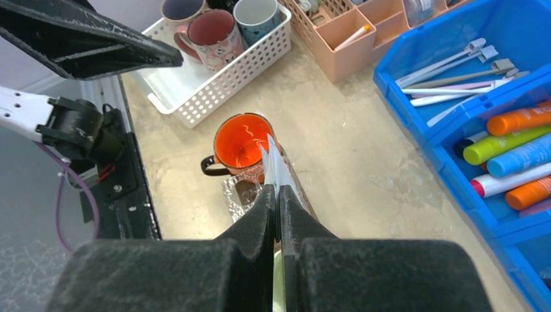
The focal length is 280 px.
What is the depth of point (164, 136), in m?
0.567
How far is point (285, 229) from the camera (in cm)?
8.8
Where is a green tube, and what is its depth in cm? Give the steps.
Location: (492, 145)
Edge pixels: (464, 158), (533, 128)
Size in pixels = √((533 - 464)² + (158 - 128)²) = 75 px
Actual size ≈ 11.0 cm
Distance from the camera = focal length · actual size / size in pixels = 280 · 11.0 / 75 = 41.1 cm
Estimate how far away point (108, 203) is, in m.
0.525
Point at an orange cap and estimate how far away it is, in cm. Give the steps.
Location: (529, 194)
Edge pixels: (526, 184), (534, 203)
Size in pixels = √((534 - 526)² + (203 - 184)²) = 21 px
Actual size ≈ 2.8 cm
Distance from the camera = focal length · actual size / size in pixels = 280 · 2.8 / 21 = 37.3 cm
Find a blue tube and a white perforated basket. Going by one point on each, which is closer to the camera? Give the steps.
Blue tube: at (531, 155), depth ≈ 38.3 cm
White perforated basket: at (182, 80), depth ≈ 60.6 cm
Compare the depths: 38.3 < 60.6
Answer: blue tube
